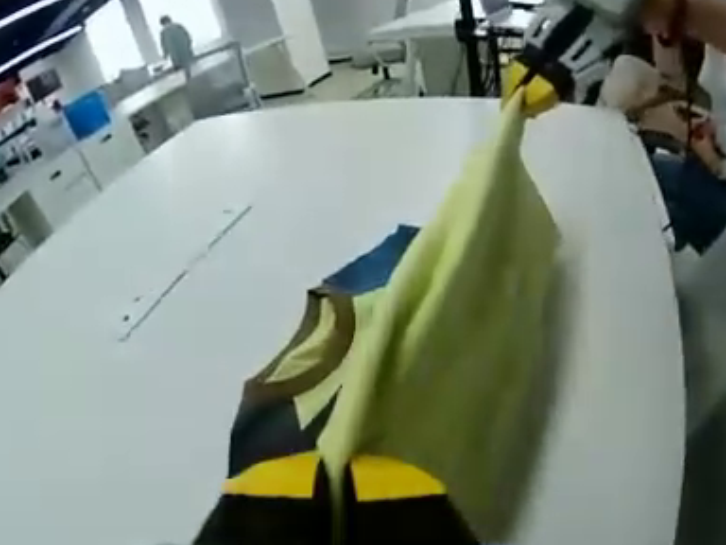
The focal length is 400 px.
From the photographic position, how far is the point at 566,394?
0.268 metres

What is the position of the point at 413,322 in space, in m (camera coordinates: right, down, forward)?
(0.020, 0.019, 0.154)

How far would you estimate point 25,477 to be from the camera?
0.280 meters

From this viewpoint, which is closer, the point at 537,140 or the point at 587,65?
the point at 587,65

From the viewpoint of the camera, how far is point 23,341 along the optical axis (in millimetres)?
472

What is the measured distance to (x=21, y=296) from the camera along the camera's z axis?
0.590 m

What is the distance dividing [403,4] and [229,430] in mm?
3350

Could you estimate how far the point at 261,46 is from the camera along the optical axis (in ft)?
9.647

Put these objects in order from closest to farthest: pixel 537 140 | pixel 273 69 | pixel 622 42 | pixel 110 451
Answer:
pixel 622 42 → pixel 110 451 → pixel 537 140 → pixel 273 69

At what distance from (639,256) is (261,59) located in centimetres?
385.5

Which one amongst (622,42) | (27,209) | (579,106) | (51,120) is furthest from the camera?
(51,120)

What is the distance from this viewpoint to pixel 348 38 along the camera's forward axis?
4.396 metres

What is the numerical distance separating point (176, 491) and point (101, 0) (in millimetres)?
7111

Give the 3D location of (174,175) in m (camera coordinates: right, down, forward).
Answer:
(-0.416, -0.223, 0.805)

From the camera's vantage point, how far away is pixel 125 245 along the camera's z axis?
61.2 centimetres

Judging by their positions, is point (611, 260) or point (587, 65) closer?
point (587, 65)

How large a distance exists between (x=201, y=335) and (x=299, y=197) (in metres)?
0.265

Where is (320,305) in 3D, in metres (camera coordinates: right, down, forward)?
(-0.042, 0.033, 0.393)

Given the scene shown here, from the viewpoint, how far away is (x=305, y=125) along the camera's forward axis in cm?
83.0

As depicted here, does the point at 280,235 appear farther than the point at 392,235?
Yes

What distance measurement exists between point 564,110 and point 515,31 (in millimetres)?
219

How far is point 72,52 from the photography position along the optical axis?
4.623m

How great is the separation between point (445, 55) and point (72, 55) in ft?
20.640
